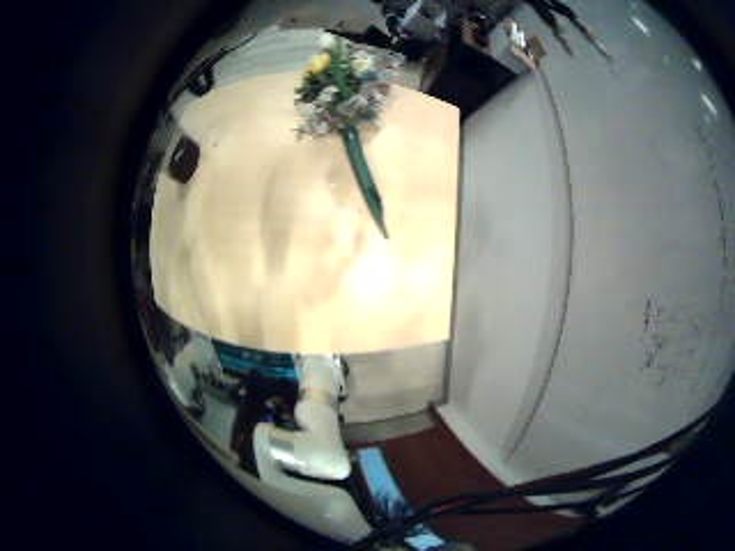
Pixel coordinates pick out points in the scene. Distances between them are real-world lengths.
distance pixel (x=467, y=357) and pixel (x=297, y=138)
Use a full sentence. From pixel (x=467, y=357) to pixel (x=297, y=138) it is 54.6 inches.
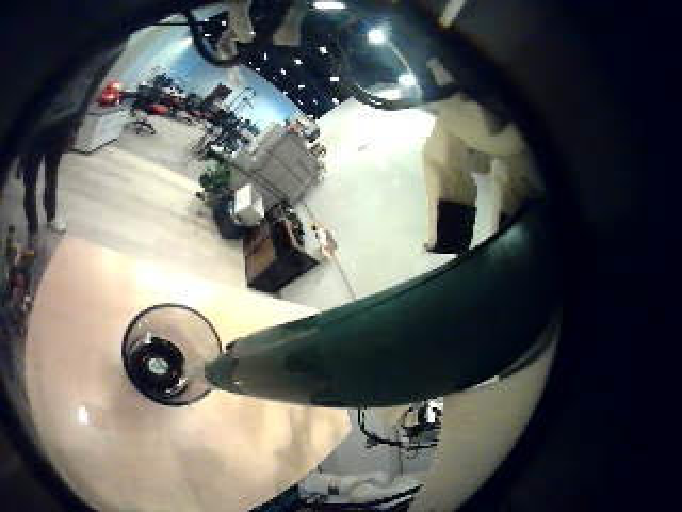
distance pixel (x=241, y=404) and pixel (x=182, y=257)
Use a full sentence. From pixel (x=241, y=404) to pixel (x=182, y=257) it is 51.5 inches.
